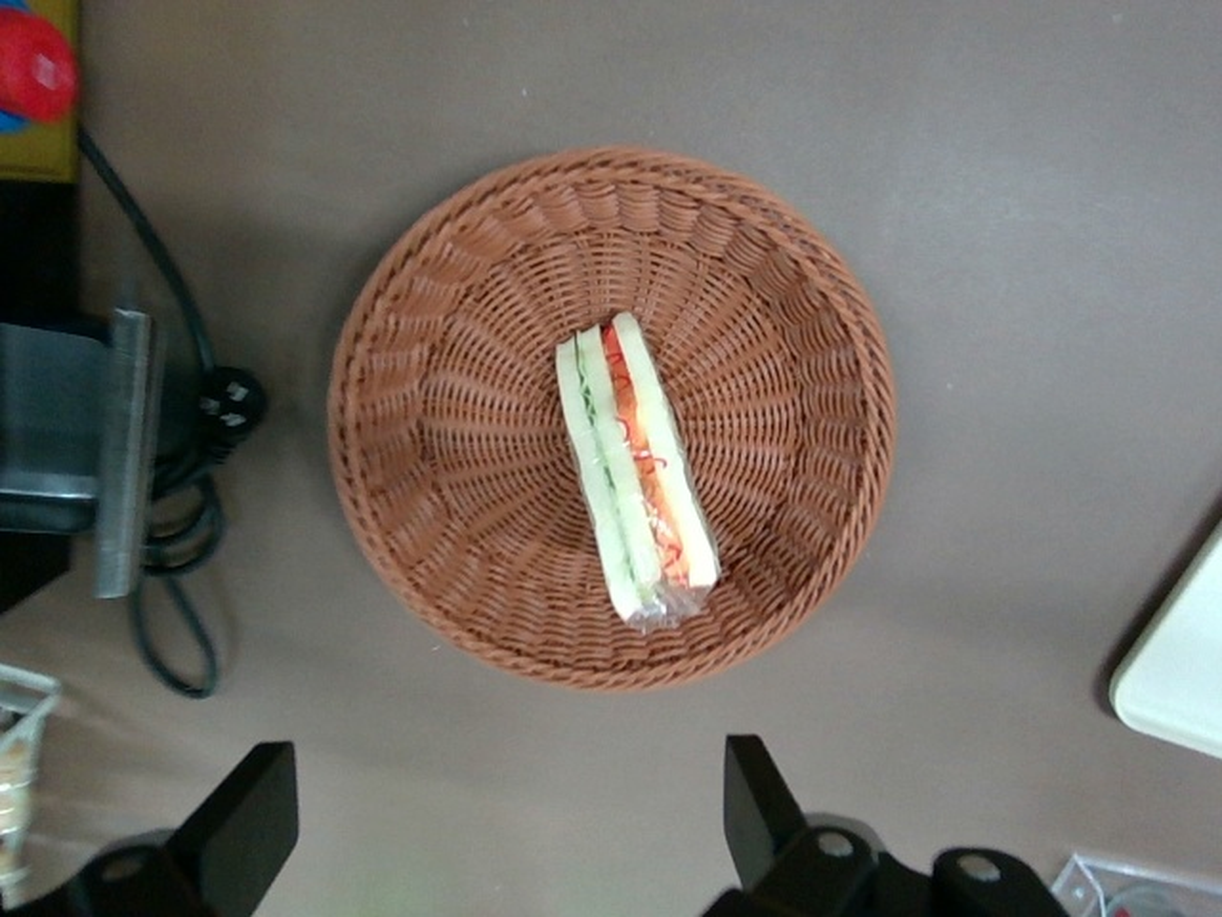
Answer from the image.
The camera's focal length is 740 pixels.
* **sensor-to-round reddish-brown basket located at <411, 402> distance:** 41.1 centimetres
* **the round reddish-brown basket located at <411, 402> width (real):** 28.7 centimetres
